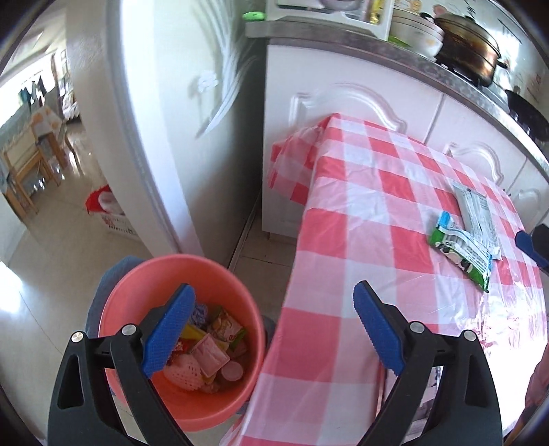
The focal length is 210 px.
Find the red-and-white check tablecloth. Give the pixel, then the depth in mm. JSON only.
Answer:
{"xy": [361, 206], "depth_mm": 236}

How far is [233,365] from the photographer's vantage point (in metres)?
0.30

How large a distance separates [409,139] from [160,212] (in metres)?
0.52

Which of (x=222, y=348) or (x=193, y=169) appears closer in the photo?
(x=222, y=348)

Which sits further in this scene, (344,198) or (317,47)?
(317,47)

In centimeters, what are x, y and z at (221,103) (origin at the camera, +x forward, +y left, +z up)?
(39.9, 11.9, 27.4)

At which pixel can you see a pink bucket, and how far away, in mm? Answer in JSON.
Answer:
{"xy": [164, 264], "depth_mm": 252}

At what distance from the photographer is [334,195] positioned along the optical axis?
244mm

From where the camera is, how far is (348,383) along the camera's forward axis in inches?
4.83

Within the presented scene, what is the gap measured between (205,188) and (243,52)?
362 mm

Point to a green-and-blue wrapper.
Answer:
(460,247)

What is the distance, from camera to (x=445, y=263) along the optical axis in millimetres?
189

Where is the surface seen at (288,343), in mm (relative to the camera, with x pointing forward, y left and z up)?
(144, -10, -89)

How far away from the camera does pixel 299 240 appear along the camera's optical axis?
8.11 inches

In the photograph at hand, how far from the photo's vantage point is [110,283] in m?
0.24

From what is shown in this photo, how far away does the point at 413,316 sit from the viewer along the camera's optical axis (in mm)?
155

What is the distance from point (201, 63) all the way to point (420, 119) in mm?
479

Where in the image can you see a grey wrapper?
(477, 212)

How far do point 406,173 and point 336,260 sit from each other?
0.729 ft

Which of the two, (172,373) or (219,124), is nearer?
(172,373)

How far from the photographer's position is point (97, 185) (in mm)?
1106
